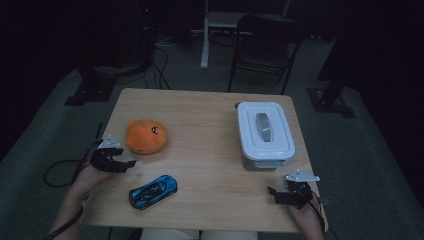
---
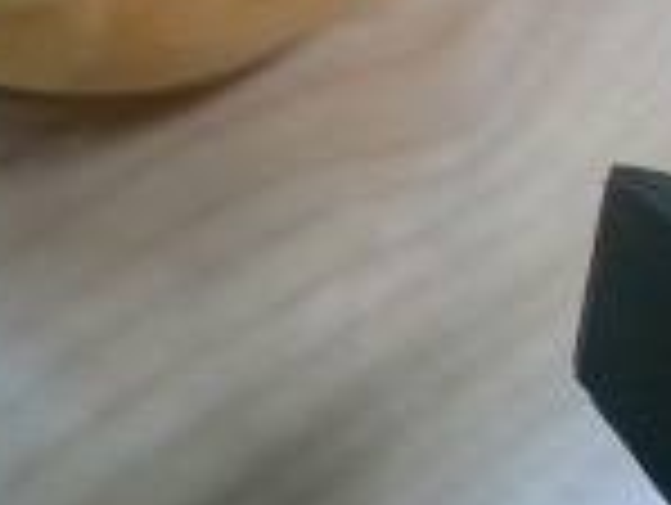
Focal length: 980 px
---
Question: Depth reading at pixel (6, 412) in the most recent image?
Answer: Somewhere near 13.1 centimeters.

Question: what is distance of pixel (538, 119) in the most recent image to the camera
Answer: I'd say 16.2 centimeters.

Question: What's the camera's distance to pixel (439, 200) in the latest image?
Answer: It's 15.4 centimeters away.

